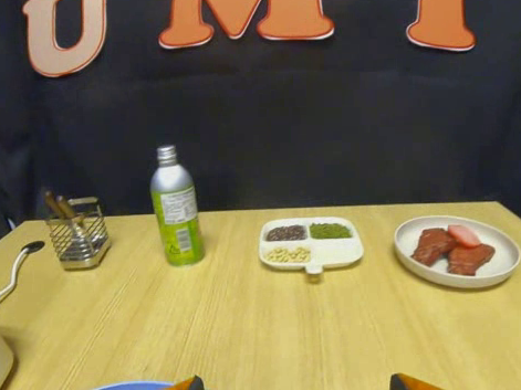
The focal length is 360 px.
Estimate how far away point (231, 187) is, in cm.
79.9
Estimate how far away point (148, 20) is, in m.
0.599
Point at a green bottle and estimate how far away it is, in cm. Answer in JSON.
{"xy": [173, 187], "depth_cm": 48.8}
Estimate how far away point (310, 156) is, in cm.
75.4
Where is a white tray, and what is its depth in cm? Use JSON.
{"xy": [330, 251], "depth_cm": 55.6}
